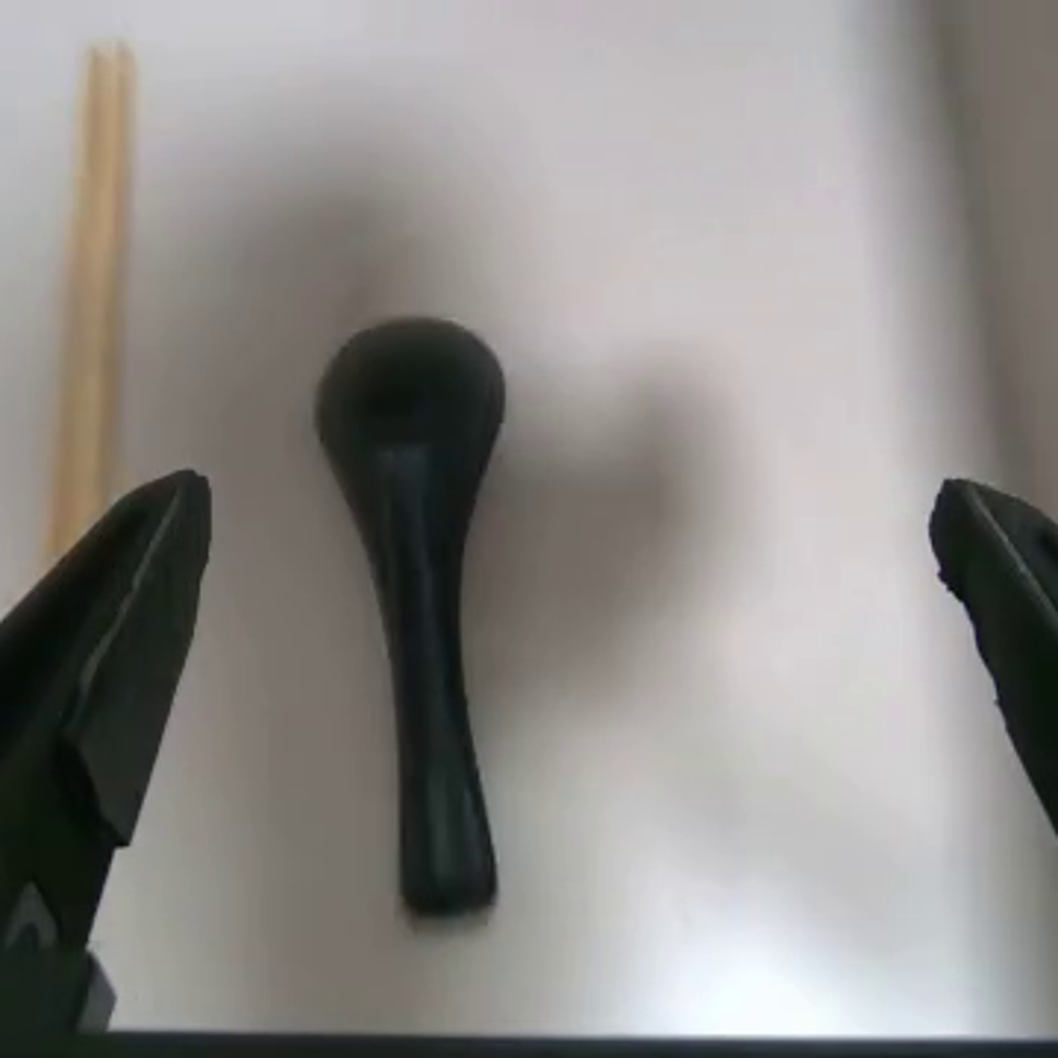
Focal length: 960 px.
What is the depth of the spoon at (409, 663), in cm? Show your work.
True size ≈ 14.9 cm
Endpoints: (409, 318), (409, 909)
Size in the image = 909 - 318 = 591 px
Depth = focal length * true size / size in the image = 960 * 14.9 / 591 = 24.2 cm
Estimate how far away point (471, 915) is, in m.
0.234
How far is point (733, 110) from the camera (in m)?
0.276
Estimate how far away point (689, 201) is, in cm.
26.9
